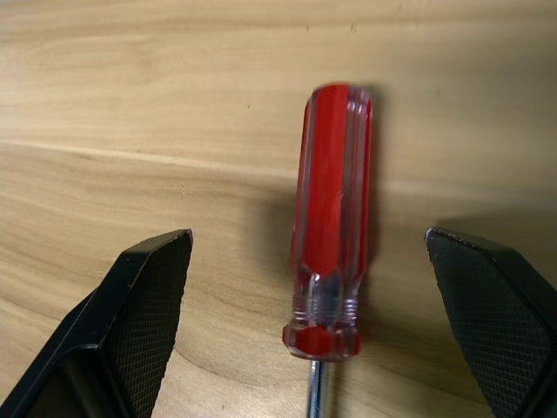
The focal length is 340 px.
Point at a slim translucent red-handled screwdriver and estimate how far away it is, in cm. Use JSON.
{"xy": [331, 218], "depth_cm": 10.3}
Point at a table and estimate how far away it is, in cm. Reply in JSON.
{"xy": [131, 97], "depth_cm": 17.4}
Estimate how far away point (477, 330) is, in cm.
7.6
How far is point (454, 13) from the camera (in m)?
0.118
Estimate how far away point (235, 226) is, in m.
0.136
